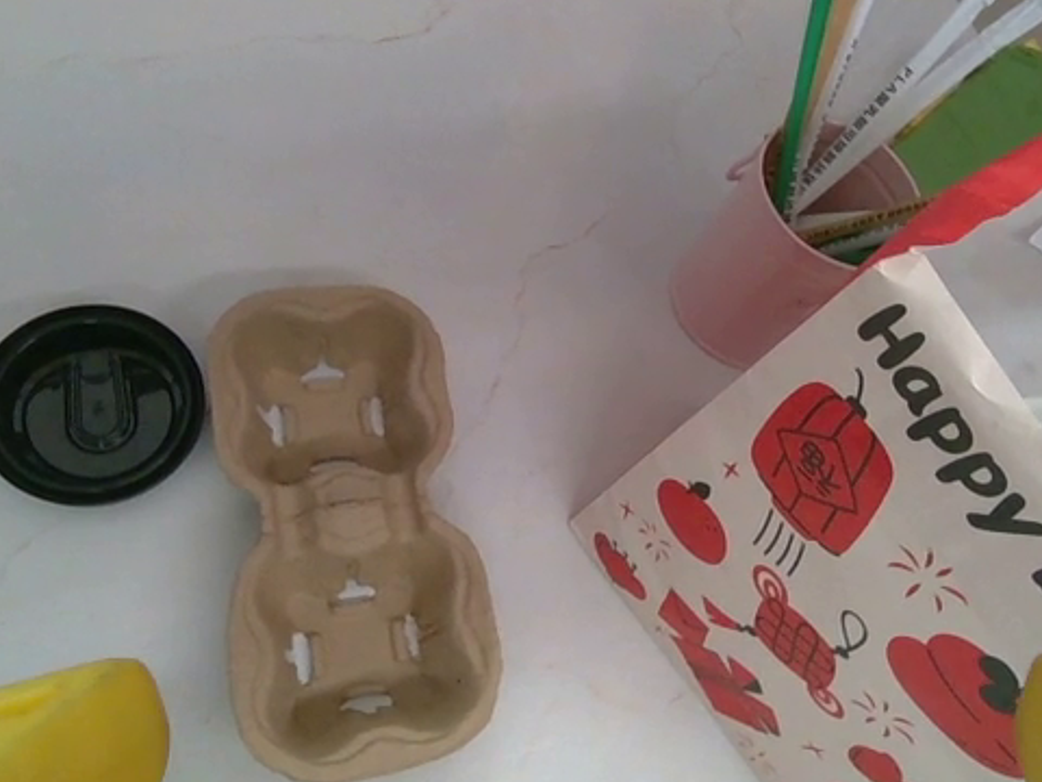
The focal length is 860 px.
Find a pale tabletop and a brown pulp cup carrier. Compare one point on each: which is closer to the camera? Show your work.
Pale tabletop: at (424, 105), depth: about 51.5 cm
Brown pulp cup carrier: at (352, 526), depth: about 35.9 cm
Depths: 35.9 < 51.5
Closer to the camera: brown pulp cup carrier
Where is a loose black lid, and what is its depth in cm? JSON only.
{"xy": [87, 405], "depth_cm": 38.0}
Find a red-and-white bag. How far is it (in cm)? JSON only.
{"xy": [856, 559], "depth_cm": 26.4}
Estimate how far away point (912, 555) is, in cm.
24.3
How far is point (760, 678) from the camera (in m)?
0.346
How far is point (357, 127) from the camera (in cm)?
49.5
